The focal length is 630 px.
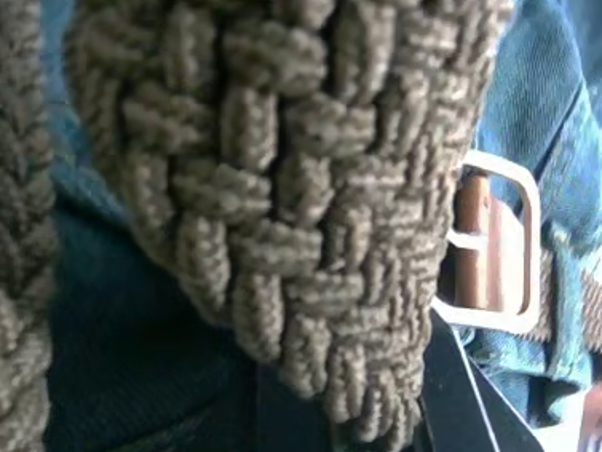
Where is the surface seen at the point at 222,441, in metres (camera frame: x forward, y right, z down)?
(0.062, -0.008, 0.022)

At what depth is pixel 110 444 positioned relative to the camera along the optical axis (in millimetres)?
81

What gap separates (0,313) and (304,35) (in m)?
0.038

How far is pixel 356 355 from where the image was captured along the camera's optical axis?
0.056 meters

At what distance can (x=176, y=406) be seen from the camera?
3.45 inches

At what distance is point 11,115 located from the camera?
0.213 feet

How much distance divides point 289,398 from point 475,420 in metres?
0.019

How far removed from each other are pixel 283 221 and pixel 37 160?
0.029 m

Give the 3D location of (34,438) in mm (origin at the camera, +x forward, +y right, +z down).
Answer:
(62, -27, 21)

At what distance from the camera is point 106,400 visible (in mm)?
81

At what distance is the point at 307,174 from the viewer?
0.053 m

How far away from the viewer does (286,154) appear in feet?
0.175

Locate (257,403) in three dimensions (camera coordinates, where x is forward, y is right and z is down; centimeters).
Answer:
(6.4, -0.5, 1.8)

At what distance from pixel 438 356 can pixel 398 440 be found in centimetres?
1.4

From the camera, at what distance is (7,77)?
0.216 ft

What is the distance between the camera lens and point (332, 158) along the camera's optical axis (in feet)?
0.175

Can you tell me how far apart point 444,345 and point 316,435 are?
2.0 cm
